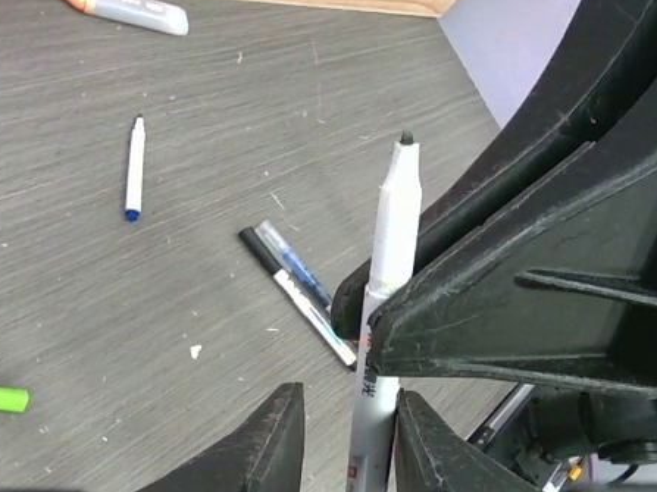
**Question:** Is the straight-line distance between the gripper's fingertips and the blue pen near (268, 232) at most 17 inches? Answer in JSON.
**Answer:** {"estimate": true}

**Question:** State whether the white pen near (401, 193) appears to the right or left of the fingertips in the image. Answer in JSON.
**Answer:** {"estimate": "right"}

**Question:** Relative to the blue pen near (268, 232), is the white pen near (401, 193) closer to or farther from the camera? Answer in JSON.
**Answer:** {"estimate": "closer"}

